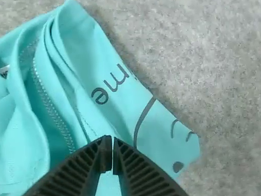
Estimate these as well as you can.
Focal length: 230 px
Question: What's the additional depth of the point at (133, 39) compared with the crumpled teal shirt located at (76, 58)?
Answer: 3.3 cm

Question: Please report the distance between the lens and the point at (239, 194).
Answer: 20.2 cm

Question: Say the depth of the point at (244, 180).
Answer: 20.3 cm

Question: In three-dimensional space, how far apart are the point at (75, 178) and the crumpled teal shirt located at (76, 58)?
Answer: 9.2 cm

